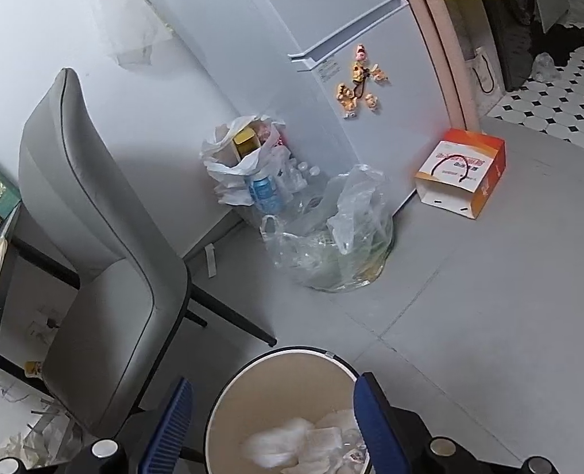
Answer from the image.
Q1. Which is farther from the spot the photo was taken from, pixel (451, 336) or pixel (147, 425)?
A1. pixel (451, 336)

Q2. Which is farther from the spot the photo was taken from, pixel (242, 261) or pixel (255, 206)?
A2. pixel (242, 261)

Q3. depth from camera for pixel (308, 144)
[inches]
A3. approximately 41.3 inches

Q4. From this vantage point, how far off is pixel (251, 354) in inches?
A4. approximately 39.7 inches

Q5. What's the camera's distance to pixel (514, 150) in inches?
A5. approximately 40.2 inches

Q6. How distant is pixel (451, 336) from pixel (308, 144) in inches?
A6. approximately 26.5 inches

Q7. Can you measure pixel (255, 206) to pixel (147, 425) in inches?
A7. approximately 40.7 inches

